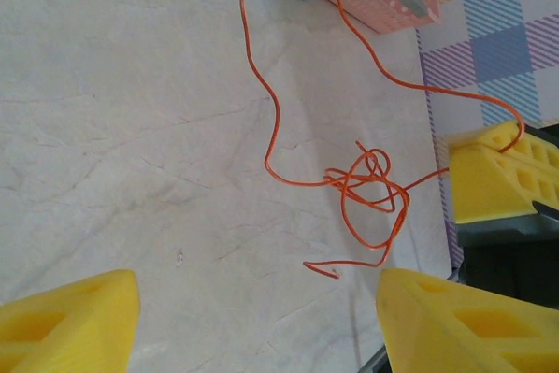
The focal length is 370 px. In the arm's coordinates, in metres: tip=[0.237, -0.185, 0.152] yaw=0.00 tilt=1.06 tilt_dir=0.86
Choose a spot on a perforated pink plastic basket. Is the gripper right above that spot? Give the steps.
Perforated pink plastic basket: at (397, 3)
Going straight down, the gripper lands at: (48, 271)
Gap right in the image ~ 0.319 m
Gap up in the image ~ 0.293 m
Image right, in the arm's axes = (cos(yaw), sin(yaw)) = (cos(0.00), sin(0.00)) = (1.000, 0.000)
Image up, in the arm's axes = (-sin(yaw), cos(yaw)) = (0.000, 1.000)
Move = gap right * image right + gap up * image up = 0.319 * (1.000, 0.000) + 0.293 * (0.000, 1.000) = (0.319, 0.293) m
Target = tip + move = (0.237, -0.185) + (0.319, 0.293) = (0.556, 0.108) m
Distance to move = sqrt(0.319**2 + 0.293**2) = 0.433 m
Lined up (within 0.02 m)? 0.433 >= 0.02, so no
